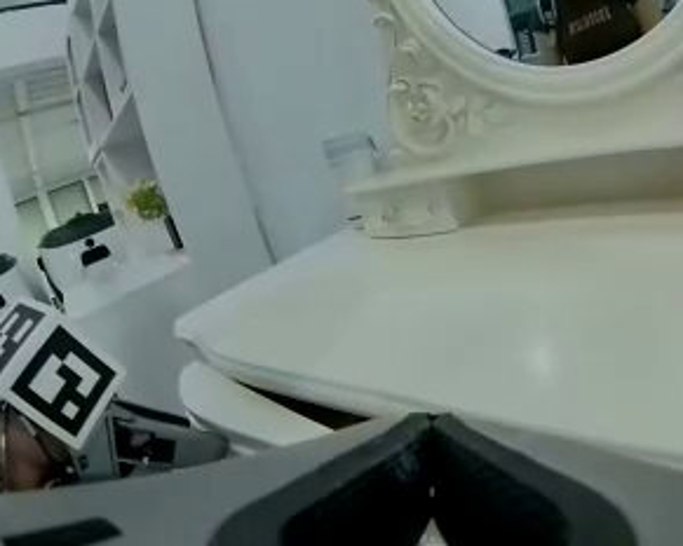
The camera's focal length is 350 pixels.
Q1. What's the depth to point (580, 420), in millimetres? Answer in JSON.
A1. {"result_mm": 135}

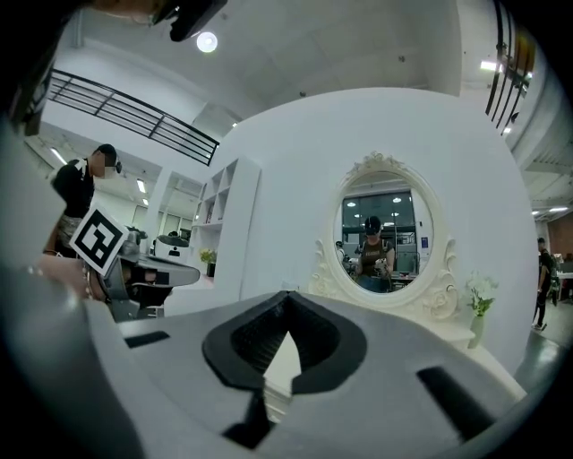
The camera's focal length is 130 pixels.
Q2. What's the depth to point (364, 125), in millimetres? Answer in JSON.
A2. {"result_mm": 691}

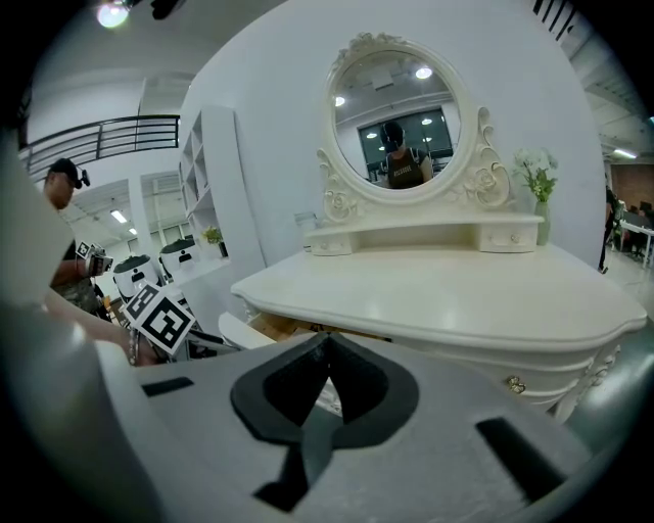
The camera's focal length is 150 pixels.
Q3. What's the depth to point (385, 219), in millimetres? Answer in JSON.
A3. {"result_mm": 522}

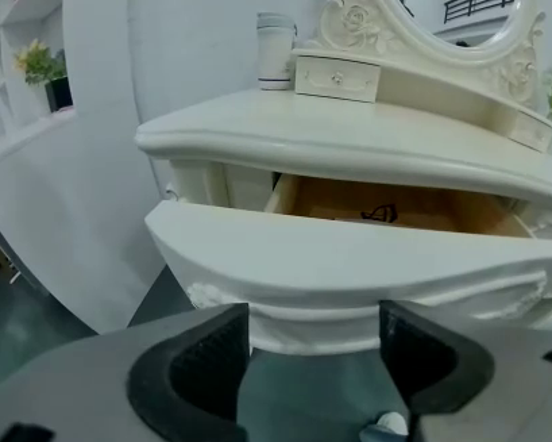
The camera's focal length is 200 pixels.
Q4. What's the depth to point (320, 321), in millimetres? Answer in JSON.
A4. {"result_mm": 98}

